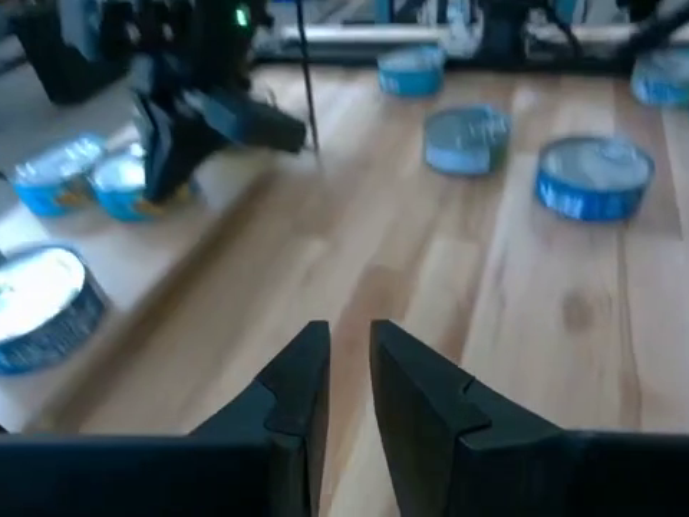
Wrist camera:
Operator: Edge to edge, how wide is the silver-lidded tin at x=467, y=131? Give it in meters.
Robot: 0.074
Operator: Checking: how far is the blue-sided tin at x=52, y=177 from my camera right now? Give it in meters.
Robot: 0.394
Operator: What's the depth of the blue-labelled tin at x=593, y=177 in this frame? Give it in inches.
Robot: 14.5
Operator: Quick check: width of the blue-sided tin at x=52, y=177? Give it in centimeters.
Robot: 7.1
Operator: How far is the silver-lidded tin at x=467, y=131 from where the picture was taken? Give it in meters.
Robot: 0.446
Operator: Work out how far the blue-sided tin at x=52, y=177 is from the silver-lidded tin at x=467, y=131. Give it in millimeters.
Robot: 378
